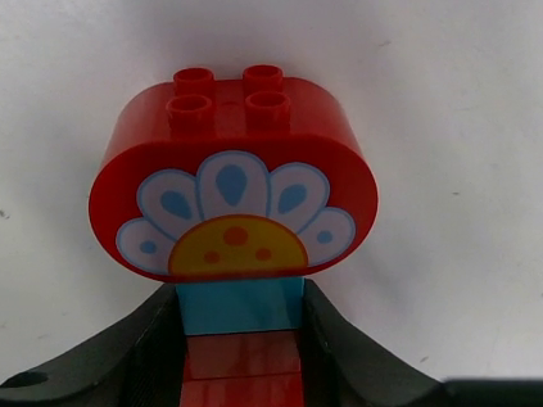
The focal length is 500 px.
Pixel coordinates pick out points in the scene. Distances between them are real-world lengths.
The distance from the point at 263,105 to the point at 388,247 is 8 cm.
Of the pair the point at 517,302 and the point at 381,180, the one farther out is the point at 517,302.
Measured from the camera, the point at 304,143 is 9 cm away.
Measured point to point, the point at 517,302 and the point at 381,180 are 8 cm apart.
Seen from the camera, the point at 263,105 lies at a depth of 10 cm.
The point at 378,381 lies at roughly 8 cm from the camera.
